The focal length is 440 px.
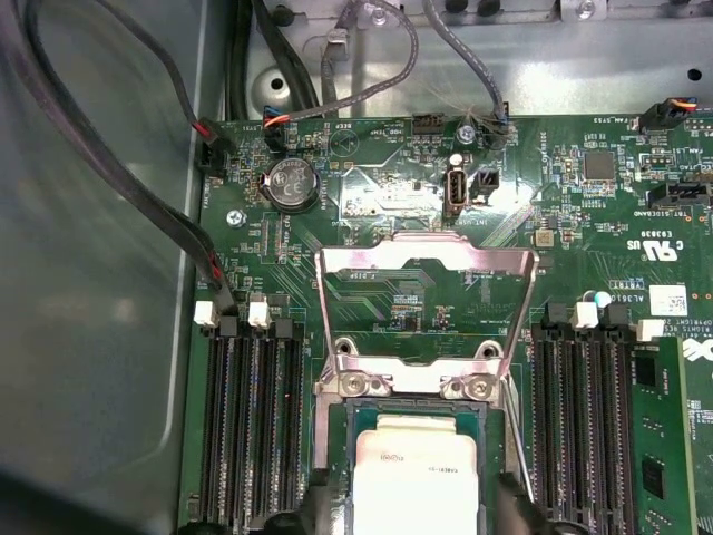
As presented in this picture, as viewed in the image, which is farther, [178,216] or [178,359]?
[178,359]

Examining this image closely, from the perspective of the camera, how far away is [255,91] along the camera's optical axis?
0.210 m

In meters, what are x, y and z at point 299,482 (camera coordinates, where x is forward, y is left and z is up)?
(0.165, 0.022, -0.078)

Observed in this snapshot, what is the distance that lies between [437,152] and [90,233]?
12.8cm

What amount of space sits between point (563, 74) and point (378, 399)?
164 millimetres

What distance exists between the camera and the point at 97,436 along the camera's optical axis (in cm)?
13.0

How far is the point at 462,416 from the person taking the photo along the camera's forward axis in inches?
6.28

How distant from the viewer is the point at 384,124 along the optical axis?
0.185 m

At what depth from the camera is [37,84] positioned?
0.093 metres

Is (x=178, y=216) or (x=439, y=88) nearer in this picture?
(x=178, y=216)

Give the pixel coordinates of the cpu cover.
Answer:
(347, 262)

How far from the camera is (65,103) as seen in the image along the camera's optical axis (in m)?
0.097

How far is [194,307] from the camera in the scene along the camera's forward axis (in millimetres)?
178

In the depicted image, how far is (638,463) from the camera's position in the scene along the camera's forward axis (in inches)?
5.91

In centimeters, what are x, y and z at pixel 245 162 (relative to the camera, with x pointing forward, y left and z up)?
(18.7, 4.7, 4.7)

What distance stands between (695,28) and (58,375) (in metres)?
0.278

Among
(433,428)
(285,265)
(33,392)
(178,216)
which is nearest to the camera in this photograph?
(33,392)
